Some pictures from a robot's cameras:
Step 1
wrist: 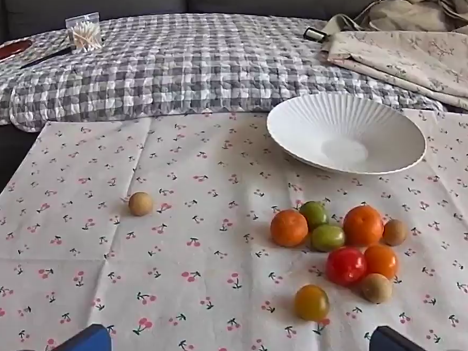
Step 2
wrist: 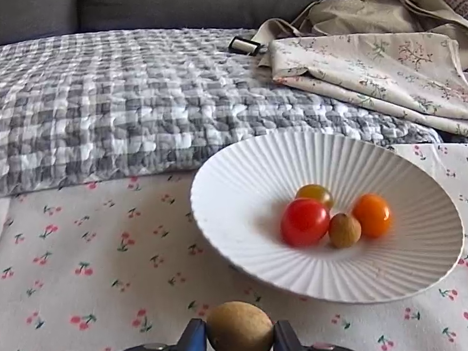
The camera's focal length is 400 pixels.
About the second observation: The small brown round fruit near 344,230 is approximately 25 mm in width.
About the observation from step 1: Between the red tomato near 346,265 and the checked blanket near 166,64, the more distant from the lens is the checked blanket.
